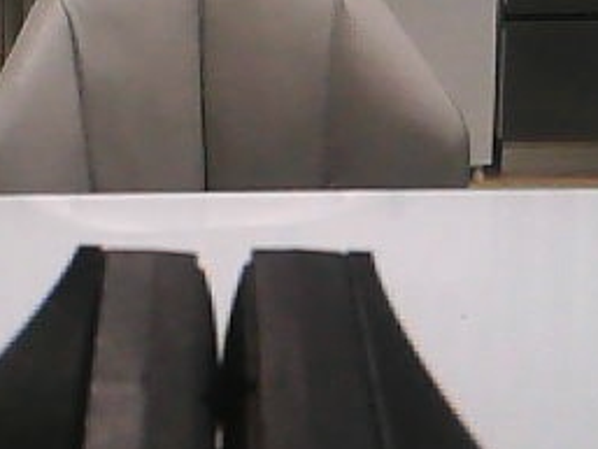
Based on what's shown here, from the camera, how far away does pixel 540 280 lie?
2.503 ft

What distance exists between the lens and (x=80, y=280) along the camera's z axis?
10.7 centimetres

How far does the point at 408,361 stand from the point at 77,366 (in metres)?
0.03

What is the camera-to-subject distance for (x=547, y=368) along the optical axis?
0.64 metres

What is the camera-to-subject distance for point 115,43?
44.85 inches

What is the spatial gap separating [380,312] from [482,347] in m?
0.57

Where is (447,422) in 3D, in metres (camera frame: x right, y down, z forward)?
(0.011, 0.015, 0.091)

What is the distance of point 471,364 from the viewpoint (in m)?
0.65

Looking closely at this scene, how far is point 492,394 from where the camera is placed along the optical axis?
61.5 centimetres

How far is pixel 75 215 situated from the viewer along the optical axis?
0.89 metres

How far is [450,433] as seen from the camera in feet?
0.30

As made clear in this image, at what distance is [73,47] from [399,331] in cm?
106.3

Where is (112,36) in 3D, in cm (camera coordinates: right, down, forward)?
(-18.9, -19.1, 114.0)

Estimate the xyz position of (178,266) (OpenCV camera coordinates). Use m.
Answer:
(-0.012, 0.004, 0.111)

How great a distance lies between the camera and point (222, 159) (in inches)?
46.67
